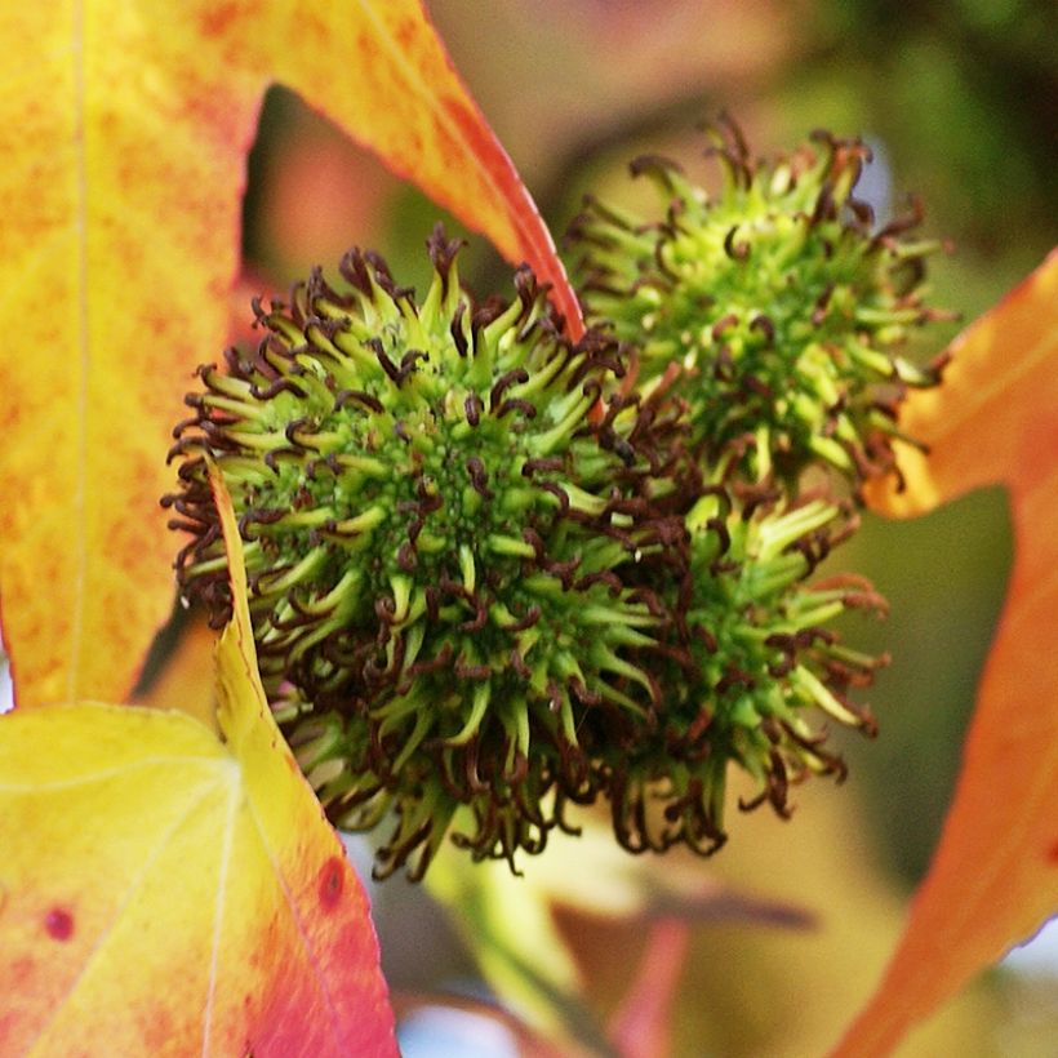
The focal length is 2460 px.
Q: Check: the spiky seed pod at 423,548 nearer than 20 cm to camera?
1. Yes
2. No
A: 1
Q: What's the depth of the sweetgum fruit cluster at 560,523 in this frame?
1. 13.7 cm
2. 6.9 cm
3. 27.2 cm
4. 54.2 cm
A: 1
Q: Looking at this photo, what's the depth of the point at 143,438?
1. 14.4 cm
2. 25.1 cm
A: 1
